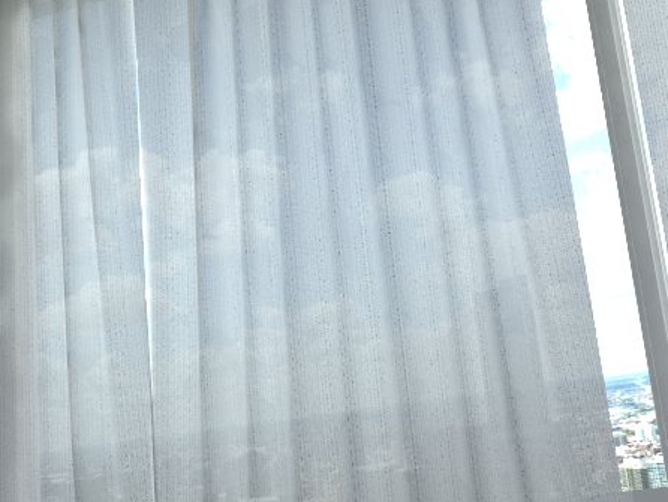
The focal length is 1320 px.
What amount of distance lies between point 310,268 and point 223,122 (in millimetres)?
501

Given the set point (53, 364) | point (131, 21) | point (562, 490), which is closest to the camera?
point (562, 490)

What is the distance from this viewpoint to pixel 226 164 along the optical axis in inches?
137

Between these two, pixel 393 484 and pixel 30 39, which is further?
pixel 30 39

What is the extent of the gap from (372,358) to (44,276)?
94 cm

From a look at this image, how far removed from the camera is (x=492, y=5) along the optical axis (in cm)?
333

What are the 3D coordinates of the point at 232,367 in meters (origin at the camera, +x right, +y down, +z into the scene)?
(-0.25, 0.29, 3.31)

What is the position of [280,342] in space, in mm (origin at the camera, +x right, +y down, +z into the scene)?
(-134, 228, 3301)

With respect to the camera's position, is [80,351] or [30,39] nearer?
[80,351]

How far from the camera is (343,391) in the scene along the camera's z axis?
10.4ft

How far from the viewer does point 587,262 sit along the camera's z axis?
3.19 m

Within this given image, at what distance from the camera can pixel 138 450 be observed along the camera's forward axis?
330 cm

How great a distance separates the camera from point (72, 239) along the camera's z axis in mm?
3493

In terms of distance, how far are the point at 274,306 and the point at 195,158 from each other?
1.45 ft

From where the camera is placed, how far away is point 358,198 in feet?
11.0

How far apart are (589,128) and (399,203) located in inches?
19.6

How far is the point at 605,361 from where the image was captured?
311cm

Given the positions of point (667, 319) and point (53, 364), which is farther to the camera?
point (53, 364)

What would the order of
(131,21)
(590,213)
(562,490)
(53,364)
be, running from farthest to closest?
(131,21)
(53,364)
(590,213)
(562,490)

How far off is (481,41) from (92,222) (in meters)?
1.14

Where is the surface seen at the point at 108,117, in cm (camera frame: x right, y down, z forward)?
(-62, -37, 363)

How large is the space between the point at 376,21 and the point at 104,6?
831 mm

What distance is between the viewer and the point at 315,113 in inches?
135
